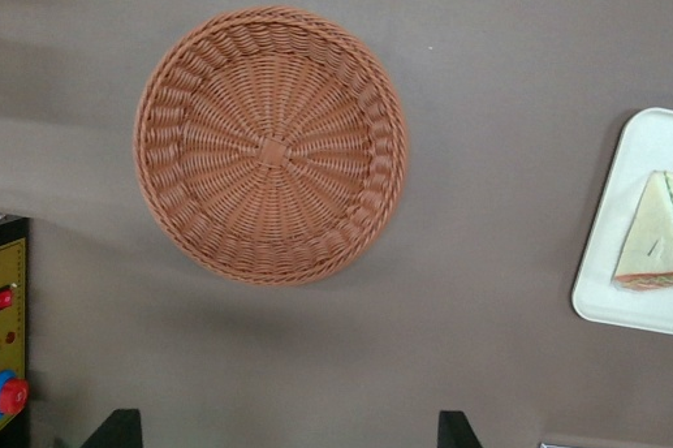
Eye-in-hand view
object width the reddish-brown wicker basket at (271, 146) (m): 0.289
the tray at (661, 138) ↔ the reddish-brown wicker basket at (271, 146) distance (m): 0.461
